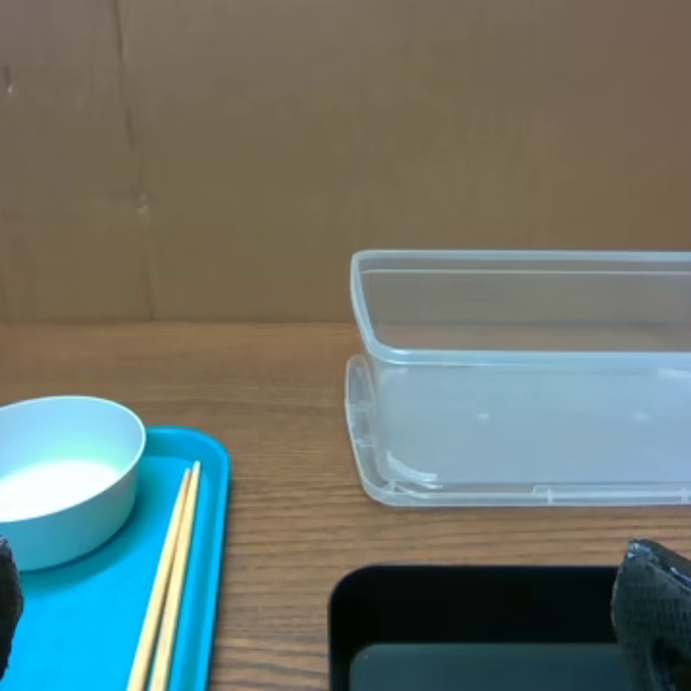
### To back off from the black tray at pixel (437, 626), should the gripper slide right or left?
left

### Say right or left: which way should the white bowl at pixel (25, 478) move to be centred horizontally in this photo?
right

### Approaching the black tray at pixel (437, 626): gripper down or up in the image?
down

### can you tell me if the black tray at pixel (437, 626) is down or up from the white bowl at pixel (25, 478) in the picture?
down

